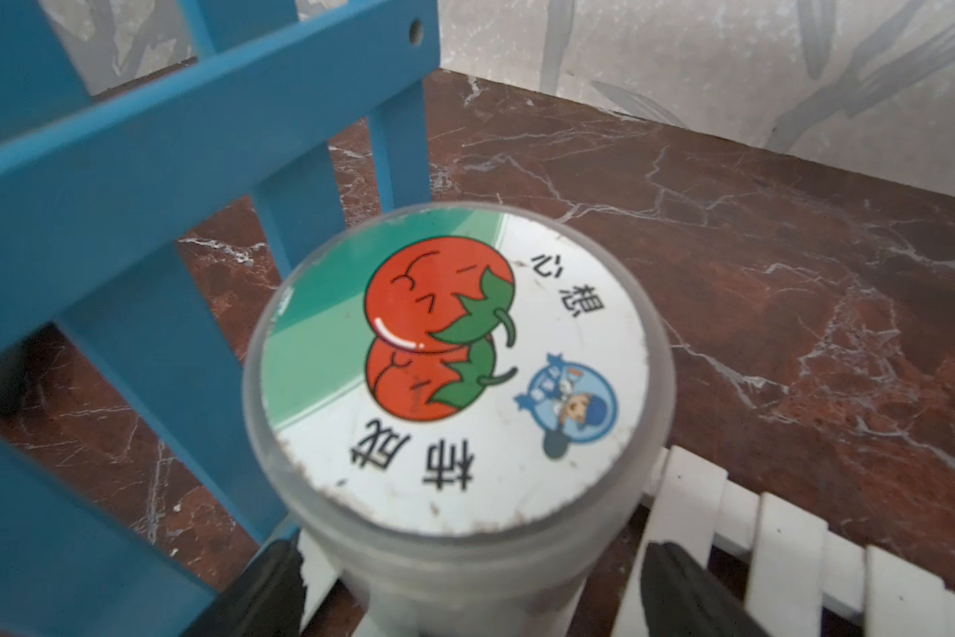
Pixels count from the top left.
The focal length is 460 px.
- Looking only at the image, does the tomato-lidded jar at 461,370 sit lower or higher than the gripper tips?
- higher
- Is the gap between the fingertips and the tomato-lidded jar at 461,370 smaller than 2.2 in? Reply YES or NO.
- YES
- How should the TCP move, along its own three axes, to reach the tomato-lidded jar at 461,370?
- left 0.1 in / up 1.5 in / forward 0.3 in
